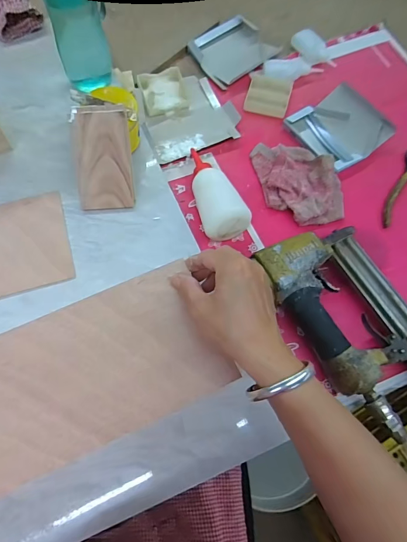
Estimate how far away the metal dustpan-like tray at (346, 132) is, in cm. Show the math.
Opposite edges: (308, 105), (361, 161)
Real span ≈ 12.2 cm
Apparent span = √((361 − 308)² + (161 − 105)²) = 77 px
Focal length ≈ 340 px
Distance from the camera = focal length × real span ÷ apparent span = 340 × 12.2 ÷ 77 = 53.9 cm
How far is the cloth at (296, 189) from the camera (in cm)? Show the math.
Opposite edges: (259, 183), (341, 183)
Real span ≈ 12.1 cm
Apparent span = 341 − 259 = 82 px
Distance from the camera = focal length × real span ÷ apparent span = 340 × 12.1 ÷ 82 = 50.2 cm
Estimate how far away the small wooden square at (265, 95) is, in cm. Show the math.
Opposite edges: (247, 91), (289, 101)
Real span ≈ 7.4 cm
Apparent span = √((289 − 247)² + (101 − 91)²) = 43 px
Distance from the camera = focal length × real span ÷ apparent span = 340 × 7.4 ÷ 43 = 58.5 cm
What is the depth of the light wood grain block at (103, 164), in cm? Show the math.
Opposite edges: (98, 106), (107, 209)
Real span ≈ 14.1 cm
Apparent span = √((107 − 98)² + (209 − 106)²) = 103 px
Distance from the camera = focal length × real span ÷ apparent span = 340 × 14.1 ÷ 103 = 46.5 cm
